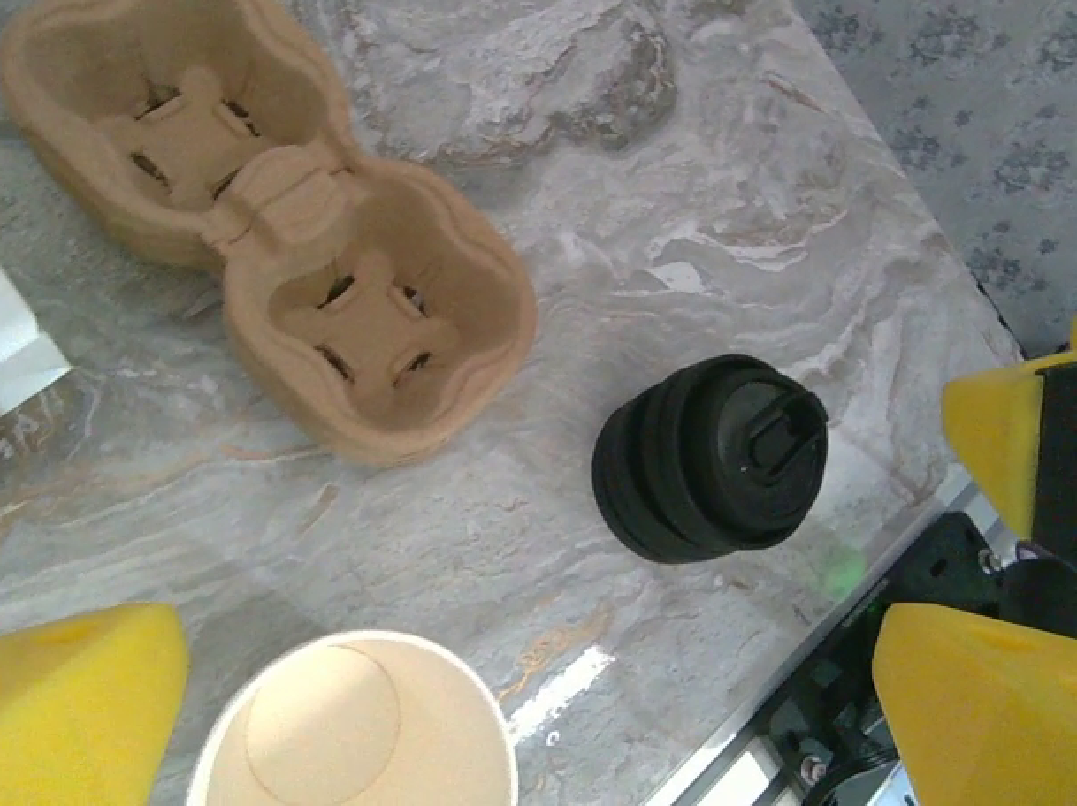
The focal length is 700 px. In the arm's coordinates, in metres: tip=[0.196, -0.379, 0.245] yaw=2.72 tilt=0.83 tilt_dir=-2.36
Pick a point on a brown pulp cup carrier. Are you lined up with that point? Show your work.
Brown pulp cup carrier: pixel (264, 205)
Where the gripper would land if lowered straight down: (378, 625)
Gap right in the picture ≈ -0.047 m
Gap up in the picture ≈ 0.143 m
Picture right, in the arm's axes = (cos(yaw), sin(yaw)) = (cos(2.72), sin(2.72)) = (-0.912, 0.409)
Picture up, in the arm's axes = (-sin(yaw), cos(yaw)) = (-0.409, -0.912)
Move = gap right × picture right + gap up × picture up = -0.047 × (-0.912, 0.409) + 0.143 × (-0.409, -0.912) = (-0.016, -0.150) m
Target = tip + move = (0.196, -0.379) + (-0.016, -0.150) = (0.180, -0.529) m
Distance to move = √((-0.016)² + (-0.150)²) = 0.151 m
Lined up (within 0.02 m)? 0.151 ≥ 0.02, so no
